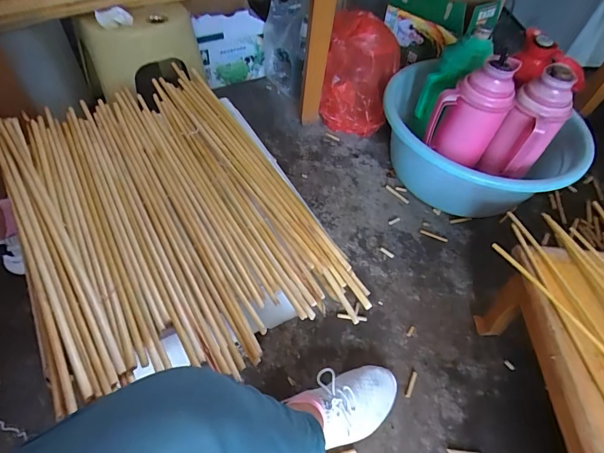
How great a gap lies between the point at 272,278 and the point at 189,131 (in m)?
0.347

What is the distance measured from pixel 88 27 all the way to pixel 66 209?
500 millimetres

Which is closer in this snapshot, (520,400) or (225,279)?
(225,279)

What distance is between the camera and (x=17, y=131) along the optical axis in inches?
25.31

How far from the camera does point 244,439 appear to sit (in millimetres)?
242

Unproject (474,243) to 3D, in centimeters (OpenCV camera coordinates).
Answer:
(41.3, 4.1, 87.9)

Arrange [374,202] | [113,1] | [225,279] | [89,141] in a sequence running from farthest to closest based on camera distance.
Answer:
1. [374,202]
2. [113,1]
3. [89,141]
4. [225,279]

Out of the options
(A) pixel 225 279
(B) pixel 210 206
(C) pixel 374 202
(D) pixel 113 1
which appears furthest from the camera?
(C) pixel 374 202

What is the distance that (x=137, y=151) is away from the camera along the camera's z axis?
664mm

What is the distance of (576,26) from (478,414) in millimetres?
1441

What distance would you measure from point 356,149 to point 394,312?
1.586 ft

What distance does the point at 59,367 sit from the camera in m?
0.434

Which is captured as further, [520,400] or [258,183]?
[520,400]

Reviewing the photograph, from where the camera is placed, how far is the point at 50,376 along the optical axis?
432mm

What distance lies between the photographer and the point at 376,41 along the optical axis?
896 mm

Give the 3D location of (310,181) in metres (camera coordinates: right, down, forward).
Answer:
(0.022, -0.118, 0.966)

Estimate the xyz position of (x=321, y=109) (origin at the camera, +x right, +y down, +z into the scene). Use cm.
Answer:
(5.6, -33.7, 105.8)

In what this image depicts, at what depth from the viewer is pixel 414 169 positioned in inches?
34.92

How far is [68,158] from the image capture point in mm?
645

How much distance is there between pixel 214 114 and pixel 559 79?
0.688m

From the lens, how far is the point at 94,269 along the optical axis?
20.08 inches

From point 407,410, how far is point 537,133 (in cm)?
59.1
